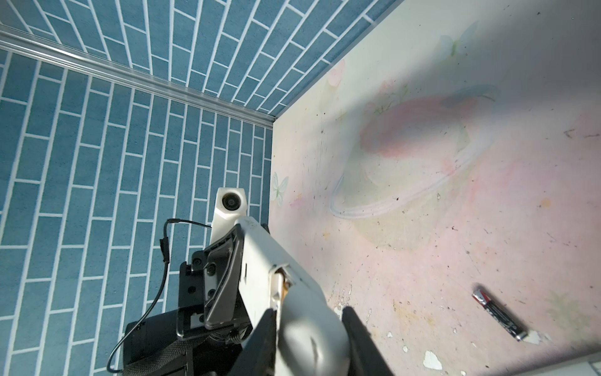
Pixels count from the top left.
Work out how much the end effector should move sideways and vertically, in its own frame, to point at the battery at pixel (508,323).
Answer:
0.180 m right, 0.088 m down.
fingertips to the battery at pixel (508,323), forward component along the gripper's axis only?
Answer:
0.056 m.
